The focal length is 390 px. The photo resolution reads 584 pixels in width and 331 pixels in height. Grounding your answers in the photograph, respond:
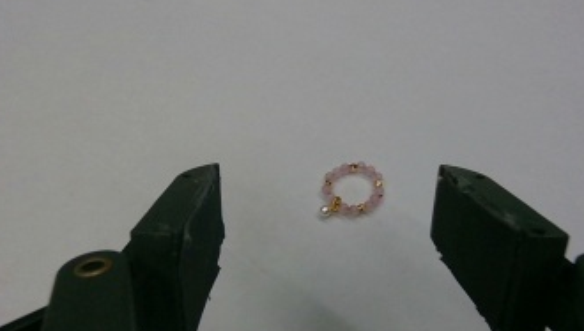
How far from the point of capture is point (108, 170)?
0.569 ft

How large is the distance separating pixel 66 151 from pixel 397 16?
0.694ft

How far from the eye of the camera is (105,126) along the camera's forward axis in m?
0.190

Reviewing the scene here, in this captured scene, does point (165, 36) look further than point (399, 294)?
Yes

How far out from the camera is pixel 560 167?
0.178 m

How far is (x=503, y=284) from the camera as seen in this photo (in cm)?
7.2

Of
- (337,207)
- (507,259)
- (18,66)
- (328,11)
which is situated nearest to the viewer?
(507,259)

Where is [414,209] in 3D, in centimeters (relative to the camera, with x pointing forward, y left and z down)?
(16.3, -5.2, 1.9)

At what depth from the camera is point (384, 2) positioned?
264 mm

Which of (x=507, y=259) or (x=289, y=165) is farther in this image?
(x=289, y=165)

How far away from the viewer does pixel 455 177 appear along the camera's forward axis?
91 mm

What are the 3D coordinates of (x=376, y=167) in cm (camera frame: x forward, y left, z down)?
(17.7, -3.9, 0.1)

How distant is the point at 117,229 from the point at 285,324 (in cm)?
7.8

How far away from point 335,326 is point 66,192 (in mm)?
126

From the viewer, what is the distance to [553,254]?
6.6cm

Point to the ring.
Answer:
[349,192]

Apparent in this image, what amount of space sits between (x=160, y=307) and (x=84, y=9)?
25.3 centimetres

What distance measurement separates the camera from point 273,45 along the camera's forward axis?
233 mm
